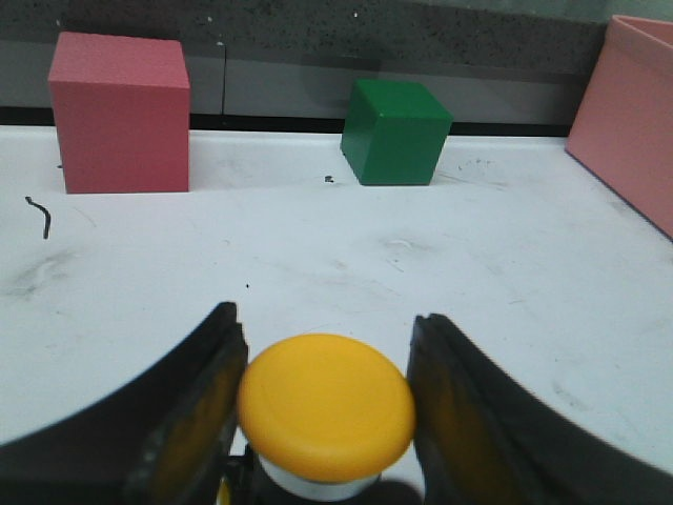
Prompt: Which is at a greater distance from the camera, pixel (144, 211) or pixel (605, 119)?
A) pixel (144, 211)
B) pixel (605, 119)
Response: B

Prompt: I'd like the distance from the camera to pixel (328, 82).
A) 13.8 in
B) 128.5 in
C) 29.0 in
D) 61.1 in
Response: A

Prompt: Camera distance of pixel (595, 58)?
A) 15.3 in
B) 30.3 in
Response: A

